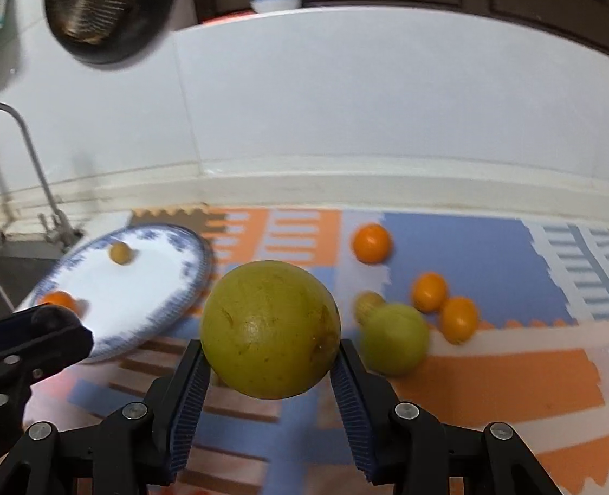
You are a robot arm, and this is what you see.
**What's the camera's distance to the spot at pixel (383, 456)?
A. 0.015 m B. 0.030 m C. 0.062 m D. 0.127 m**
C

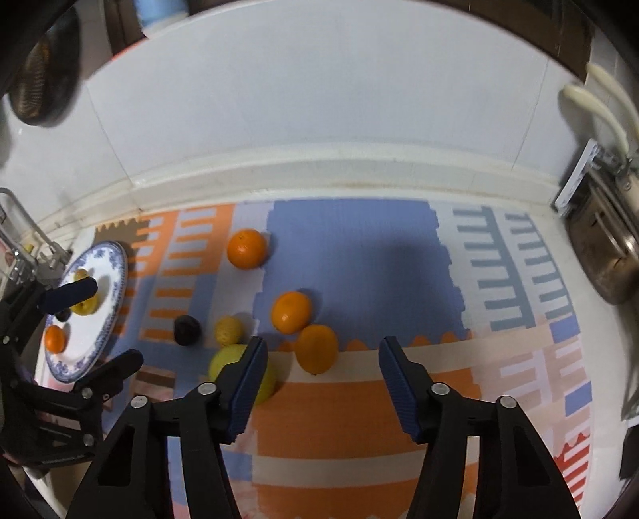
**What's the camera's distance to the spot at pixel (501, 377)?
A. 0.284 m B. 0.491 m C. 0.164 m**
C

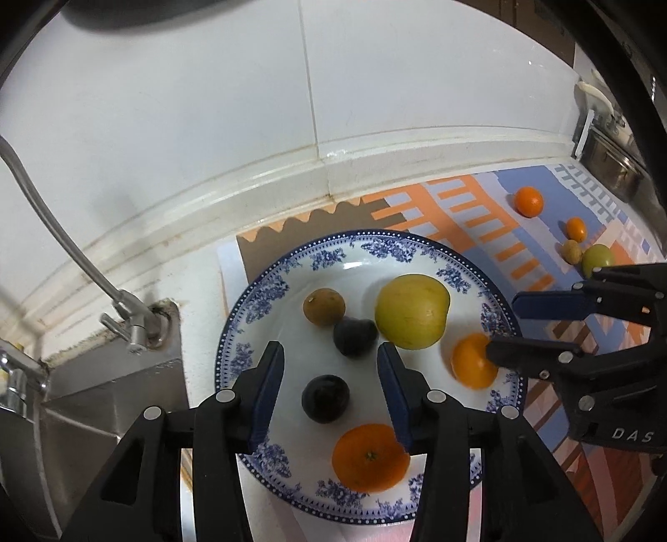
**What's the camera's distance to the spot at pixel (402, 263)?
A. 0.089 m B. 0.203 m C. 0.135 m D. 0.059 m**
B

